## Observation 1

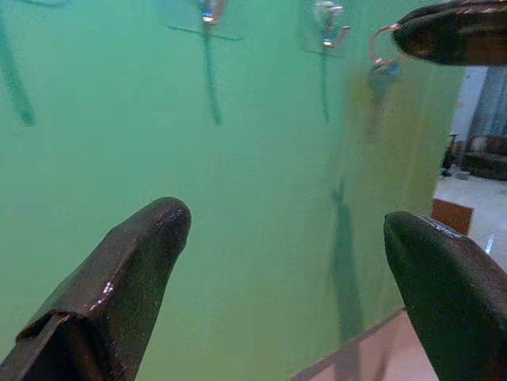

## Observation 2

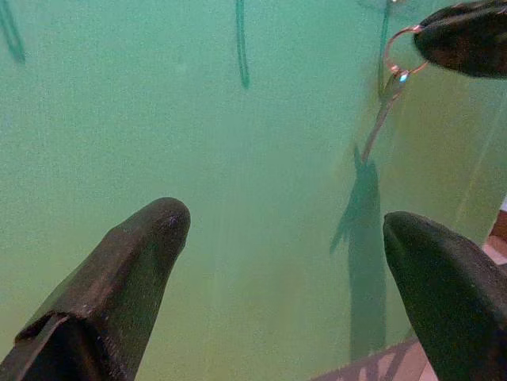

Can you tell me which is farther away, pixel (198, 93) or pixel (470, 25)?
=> Pixel (198, 93).
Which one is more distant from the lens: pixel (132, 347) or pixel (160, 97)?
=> Pixel (160, 97).
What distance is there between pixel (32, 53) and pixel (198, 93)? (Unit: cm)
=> 7.7 centimetres.
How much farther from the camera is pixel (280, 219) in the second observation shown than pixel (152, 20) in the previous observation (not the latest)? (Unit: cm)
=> 6.6 centimetres.
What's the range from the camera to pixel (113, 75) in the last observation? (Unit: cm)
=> 15.7 centimetres.
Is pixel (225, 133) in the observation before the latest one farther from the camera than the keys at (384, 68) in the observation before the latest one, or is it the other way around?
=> The keys at (384, 68) in the observation before the latest one.
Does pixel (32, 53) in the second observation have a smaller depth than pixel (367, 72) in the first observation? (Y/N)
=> Y.
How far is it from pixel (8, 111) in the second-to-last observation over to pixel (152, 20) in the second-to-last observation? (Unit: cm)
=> 8.4 centimetres.
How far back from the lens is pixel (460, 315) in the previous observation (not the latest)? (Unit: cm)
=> 6.6 centimetres.
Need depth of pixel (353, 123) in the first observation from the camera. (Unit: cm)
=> 30.7 centimetres.
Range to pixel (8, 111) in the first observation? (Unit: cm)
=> 14.5 centimetres.
